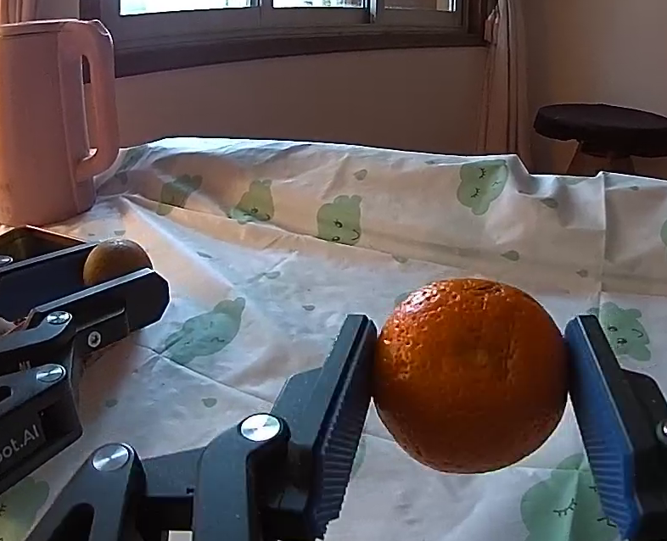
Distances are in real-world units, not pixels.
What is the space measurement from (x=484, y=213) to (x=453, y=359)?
315mm

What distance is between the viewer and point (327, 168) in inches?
18.71

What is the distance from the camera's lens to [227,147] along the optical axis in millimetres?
533

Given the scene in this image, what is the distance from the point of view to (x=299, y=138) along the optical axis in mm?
1659

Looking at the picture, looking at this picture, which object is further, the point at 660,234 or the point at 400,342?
the point at 660,234

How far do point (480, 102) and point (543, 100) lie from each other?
37.4 cm

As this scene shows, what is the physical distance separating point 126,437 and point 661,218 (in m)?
0.384

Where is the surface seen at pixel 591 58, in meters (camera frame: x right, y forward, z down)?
(1.205, 2.105, -1.003)

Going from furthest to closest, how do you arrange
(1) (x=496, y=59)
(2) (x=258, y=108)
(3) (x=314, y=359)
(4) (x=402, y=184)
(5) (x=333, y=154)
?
(1) (x=496, y=59), (2) (x=258, y=108), (5) (x=333, y=154), (4) (x=402, y=184), (3) (x=314, y=359)

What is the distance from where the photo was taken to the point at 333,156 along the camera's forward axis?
48.3 centimetres

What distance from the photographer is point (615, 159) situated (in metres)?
1.818

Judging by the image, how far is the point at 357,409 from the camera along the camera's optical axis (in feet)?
0.336

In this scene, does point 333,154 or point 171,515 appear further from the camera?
point 333,154

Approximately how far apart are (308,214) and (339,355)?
35.8 cm

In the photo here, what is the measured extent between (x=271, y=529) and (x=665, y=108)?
2503 millimetres

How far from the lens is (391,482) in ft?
0.699

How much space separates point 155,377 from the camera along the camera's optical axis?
11.30 inches

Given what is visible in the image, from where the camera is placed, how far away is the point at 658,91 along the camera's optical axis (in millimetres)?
1925

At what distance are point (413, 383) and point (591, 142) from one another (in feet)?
6.528

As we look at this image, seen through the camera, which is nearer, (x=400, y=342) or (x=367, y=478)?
(x=400, y=342)

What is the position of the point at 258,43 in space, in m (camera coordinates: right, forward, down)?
(-0.249, 1.439, -0.655)

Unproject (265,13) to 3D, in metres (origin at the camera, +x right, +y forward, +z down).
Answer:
(-0.246, 1.476, -0.775)

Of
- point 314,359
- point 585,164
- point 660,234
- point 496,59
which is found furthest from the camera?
point 496,59
